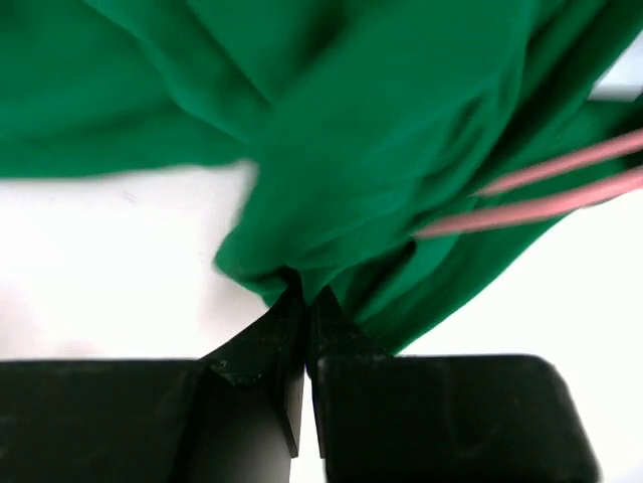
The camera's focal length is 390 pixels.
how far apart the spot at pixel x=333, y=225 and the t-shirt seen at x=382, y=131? approx. 0.034 meters
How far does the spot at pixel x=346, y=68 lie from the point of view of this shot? approx. 0.108 meters
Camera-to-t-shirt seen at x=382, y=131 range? approx. 0.114 meters
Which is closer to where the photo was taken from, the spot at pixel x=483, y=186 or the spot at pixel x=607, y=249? the spot at pixel x=483, y=186
